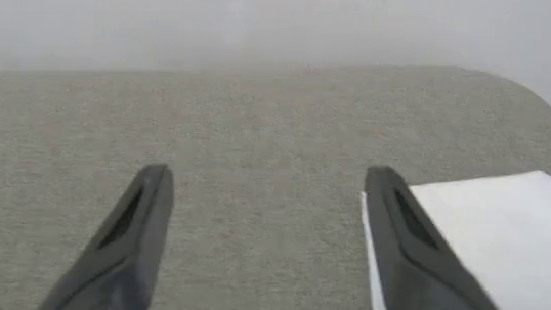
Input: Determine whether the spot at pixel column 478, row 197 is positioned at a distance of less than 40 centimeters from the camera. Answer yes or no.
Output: yes
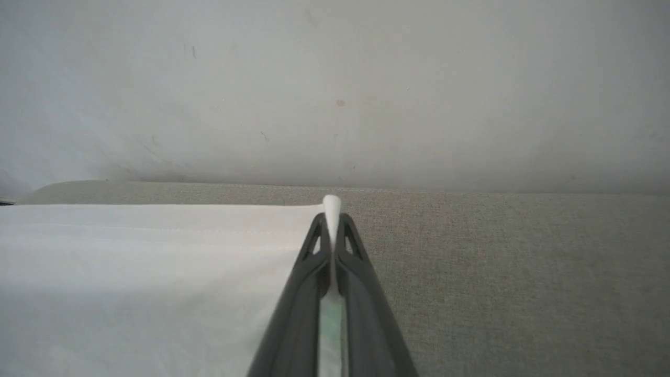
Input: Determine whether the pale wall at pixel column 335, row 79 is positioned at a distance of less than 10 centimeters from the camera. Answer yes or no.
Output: no
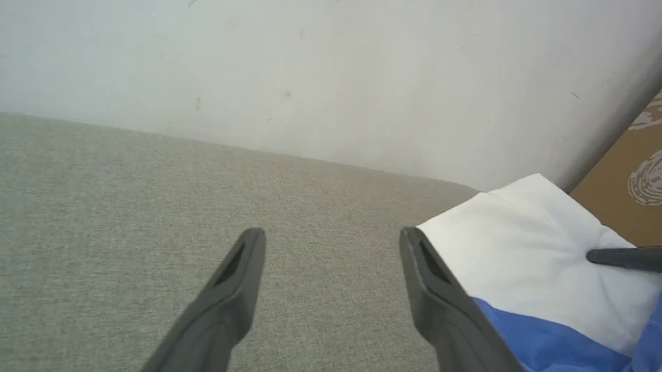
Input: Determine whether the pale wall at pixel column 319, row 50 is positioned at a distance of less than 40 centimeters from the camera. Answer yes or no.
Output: no
